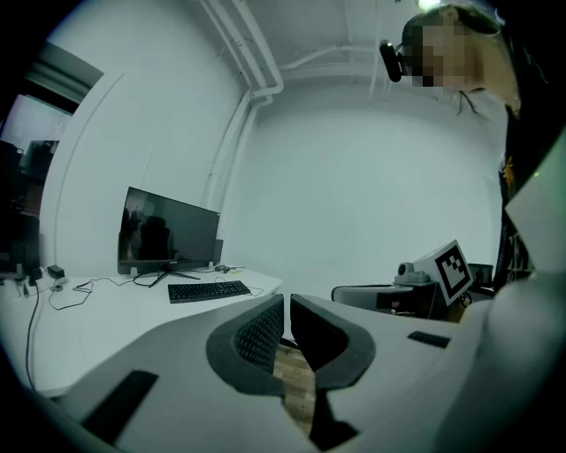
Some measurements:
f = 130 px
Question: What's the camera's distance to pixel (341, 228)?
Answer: ~106.9 centimeters

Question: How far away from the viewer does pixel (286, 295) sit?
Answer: ~113.5 centimeters

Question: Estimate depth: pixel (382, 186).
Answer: ~99.1 centimeters

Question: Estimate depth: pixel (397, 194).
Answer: ~94.4 centimeters

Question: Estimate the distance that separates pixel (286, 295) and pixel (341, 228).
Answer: ~76.6 centimeters

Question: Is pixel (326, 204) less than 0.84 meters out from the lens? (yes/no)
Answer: No

